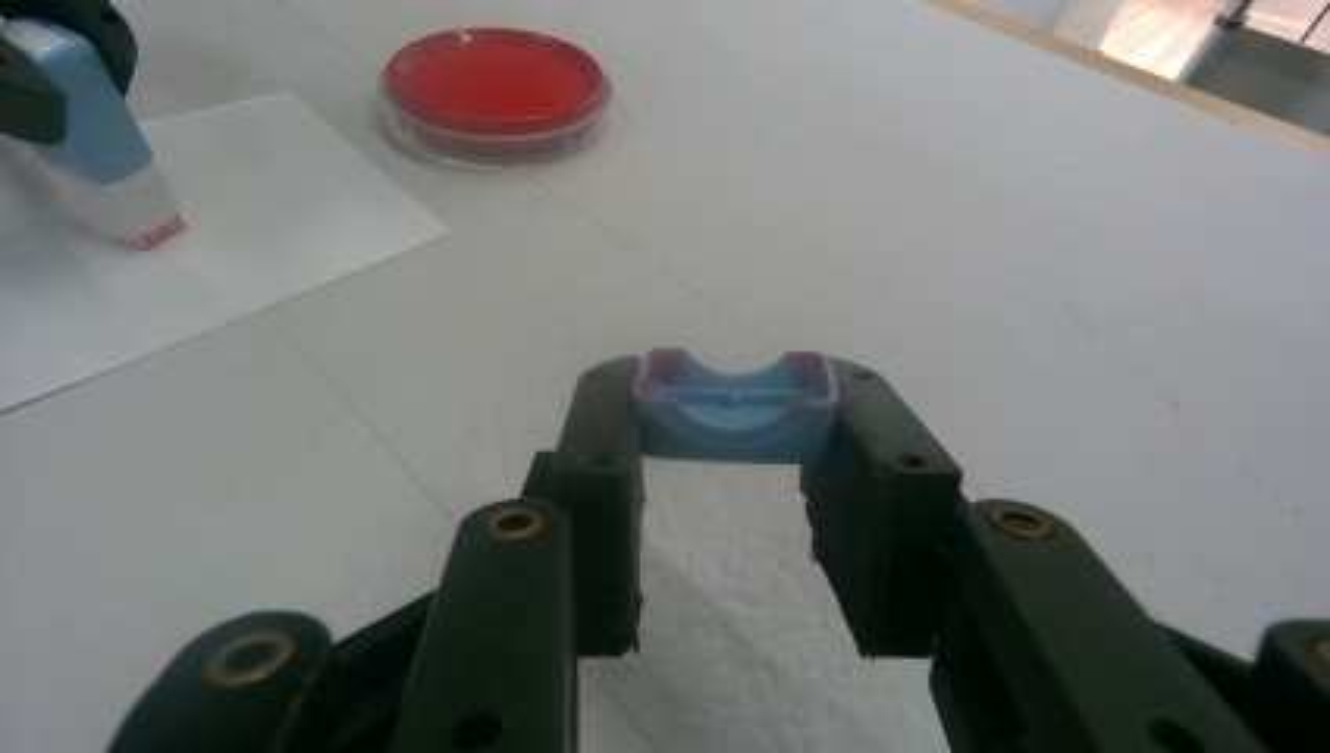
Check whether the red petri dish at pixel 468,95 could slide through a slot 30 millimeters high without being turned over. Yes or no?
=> yes
